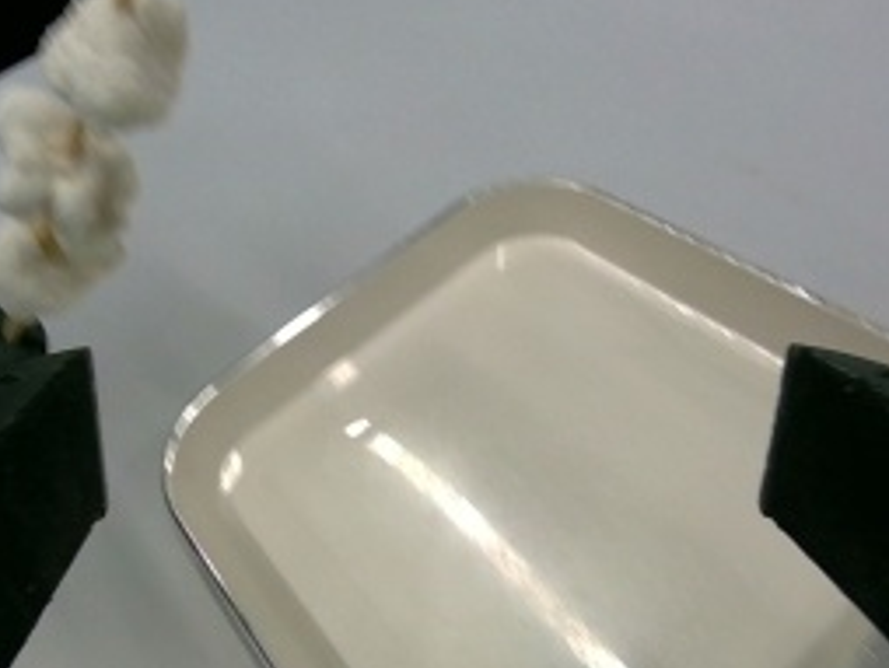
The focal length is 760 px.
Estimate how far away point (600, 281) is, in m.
0.223
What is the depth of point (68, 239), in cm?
13.3
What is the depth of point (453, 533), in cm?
18.4
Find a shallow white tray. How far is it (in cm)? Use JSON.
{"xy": [463, 470], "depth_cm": 19.5}
